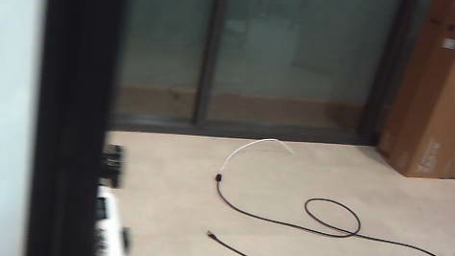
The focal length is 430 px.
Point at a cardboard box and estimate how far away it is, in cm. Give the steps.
Location: (430, 88)
Edges: (422, 21), (422, 176)
Apparent size = 176 - 21 = 155 px
Physical size: about 89.9 cm
Distance from the camera = focal length * physical size / apparent size = 430 * 89.9 / 155 = 249.4 cm
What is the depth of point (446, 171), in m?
2.592
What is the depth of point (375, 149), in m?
2.873
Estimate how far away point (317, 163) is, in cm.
254.0
